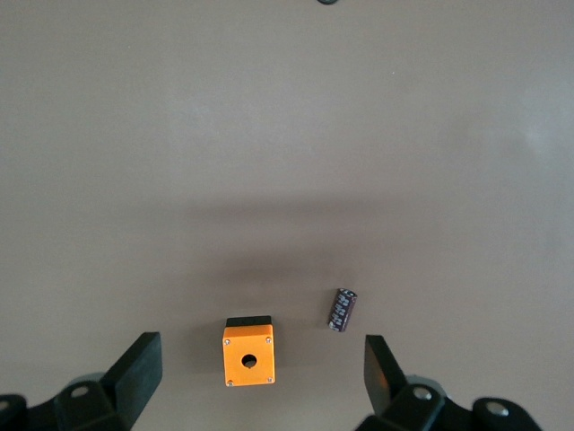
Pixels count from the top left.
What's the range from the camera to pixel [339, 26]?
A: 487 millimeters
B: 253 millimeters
A
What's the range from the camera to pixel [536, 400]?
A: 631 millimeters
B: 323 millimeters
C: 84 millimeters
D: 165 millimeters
A
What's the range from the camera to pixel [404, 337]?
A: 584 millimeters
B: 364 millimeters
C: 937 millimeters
A
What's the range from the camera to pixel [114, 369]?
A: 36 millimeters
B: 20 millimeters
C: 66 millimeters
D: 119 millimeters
D
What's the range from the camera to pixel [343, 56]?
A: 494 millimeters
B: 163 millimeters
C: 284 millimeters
A
